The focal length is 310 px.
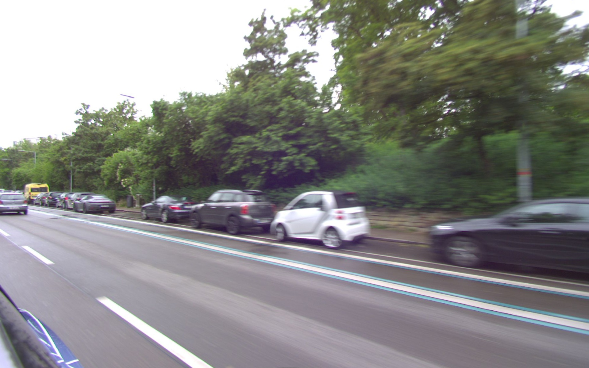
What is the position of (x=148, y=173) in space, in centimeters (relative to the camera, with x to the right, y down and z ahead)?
(-991, -66, 2150)

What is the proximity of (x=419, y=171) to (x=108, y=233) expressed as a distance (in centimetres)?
1214

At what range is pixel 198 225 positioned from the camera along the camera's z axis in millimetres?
12354

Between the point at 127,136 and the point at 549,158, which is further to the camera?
the point at 127,136

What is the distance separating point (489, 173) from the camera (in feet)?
35.0

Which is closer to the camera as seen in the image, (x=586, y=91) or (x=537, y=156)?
(x=586, y=91)

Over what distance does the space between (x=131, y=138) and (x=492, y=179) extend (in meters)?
33.3

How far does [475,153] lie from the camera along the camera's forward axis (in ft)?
35.6

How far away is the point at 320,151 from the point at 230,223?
613 cm

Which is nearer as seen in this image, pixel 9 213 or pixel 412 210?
pixel 412 210

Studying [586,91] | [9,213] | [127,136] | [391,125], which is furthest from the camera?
[127,136]

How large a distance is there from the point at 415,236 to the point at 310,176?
8212mm

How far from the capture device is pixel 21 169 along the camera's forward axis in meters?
57.3

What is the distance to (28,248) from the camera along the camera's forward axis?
25.8 ft

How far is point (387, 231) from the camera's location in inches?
429

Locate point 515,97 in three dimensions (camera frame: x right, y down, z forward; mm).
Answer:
(6373, -2348, 8643)

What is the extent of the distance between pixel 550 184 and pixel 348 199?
5.90 metres

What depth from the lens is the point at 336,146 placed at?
14170 mm

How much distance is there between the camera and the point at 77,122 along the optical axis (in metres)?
38.3

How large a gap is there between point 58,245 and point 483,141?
45.0 feet

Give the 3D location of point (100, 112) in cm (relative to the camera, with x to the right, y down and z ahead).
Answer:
(-2688, -972, 4342)

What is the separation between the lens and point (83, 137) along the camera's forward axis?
35.3 meters

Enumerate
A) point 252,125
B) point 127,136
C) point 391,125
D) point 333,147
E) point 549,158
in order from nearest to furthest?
point 549,158, point 333,147, point 252,125, point 391,125, point 127,136
